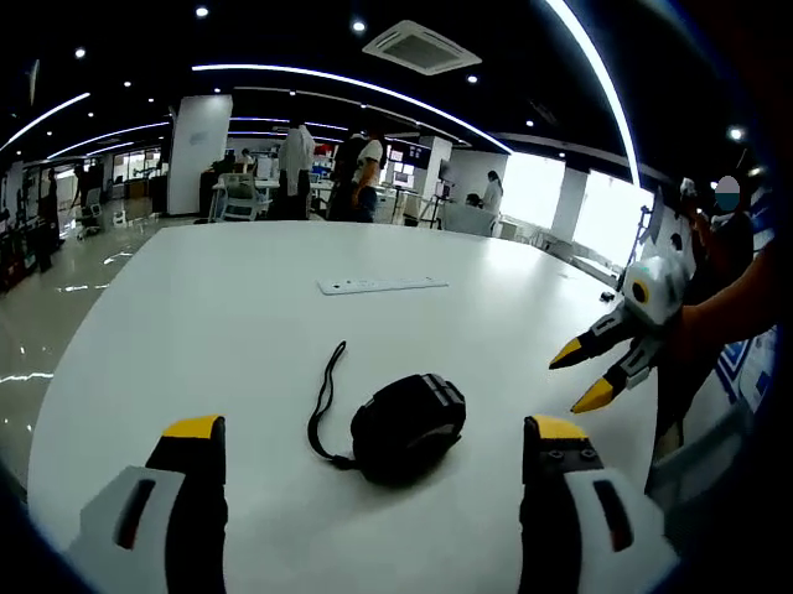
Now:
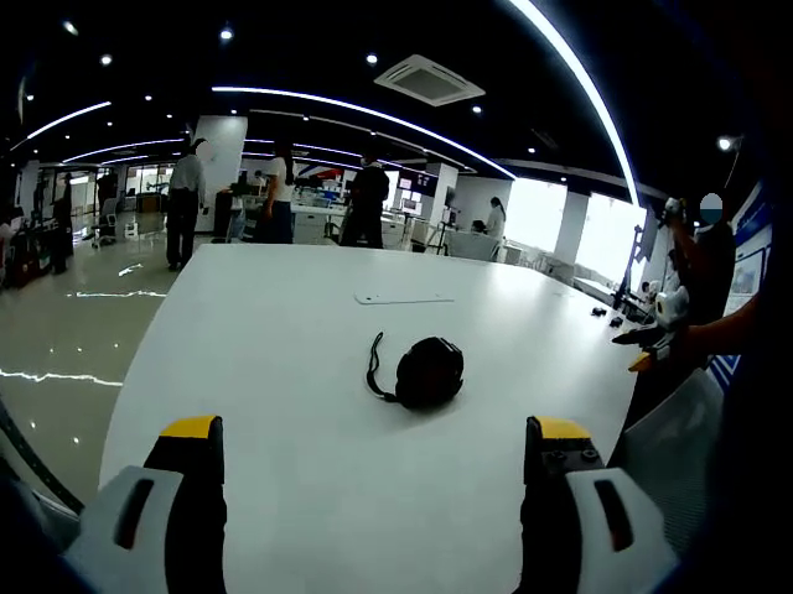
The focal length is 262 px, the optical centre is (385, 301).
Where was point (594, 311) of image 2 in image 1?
[602, 296]
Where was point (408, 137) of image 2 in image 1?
[399, 110]
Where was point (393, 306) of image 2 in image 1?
[368, 297]
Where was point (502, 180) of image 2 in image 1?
[498, 154]
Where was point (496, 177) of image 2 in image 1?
[491, 151]
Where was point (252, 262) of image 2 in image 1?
[207, 247]
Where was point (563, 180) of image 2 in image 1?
[561, 155]
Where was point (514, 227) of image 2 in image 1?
[510, 202]
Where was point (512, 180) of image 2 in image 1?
[508, 154]
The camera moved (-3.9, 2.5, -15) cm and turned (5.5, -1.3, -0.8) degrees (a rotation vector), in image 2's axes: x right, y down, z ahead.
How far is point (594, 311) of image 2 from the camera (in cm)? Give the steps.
Match in image 1: (602, 296)
Lens distortion: too large to triangulate
Depth ≈ 102.6 cm
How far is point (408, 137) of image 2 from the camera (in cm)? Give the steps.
Match in image 1: (399, 110)
Lens distortion: too large to triangulate
Depth ≈ 533.4 cm
